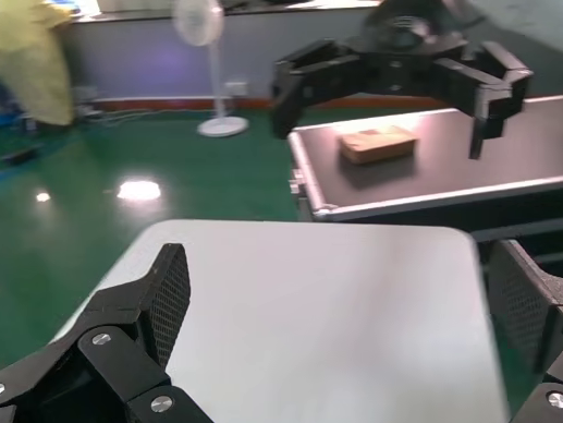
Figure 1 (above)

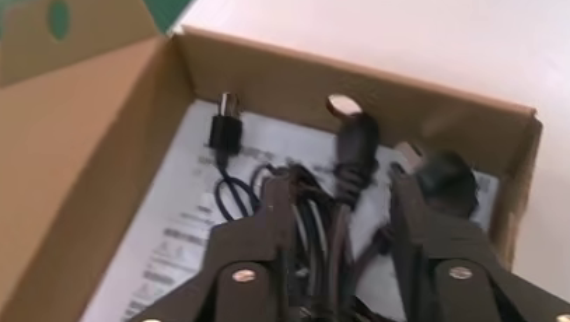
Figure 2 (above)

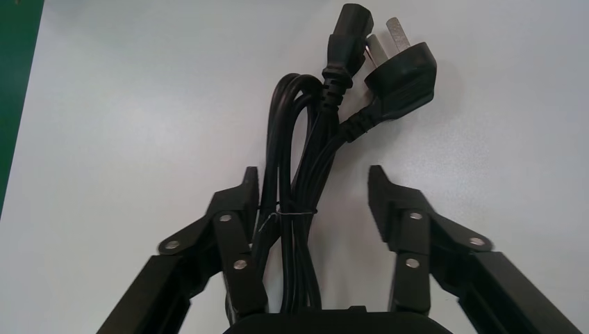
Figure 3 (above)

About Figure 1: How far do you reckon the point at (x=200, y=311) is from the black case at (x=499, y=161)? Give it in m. 1.28
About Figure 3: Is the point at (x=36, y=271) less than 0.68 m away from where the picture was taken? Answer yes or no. Yes.
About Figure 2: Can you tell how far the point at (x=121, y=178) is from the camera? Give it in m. 0.30
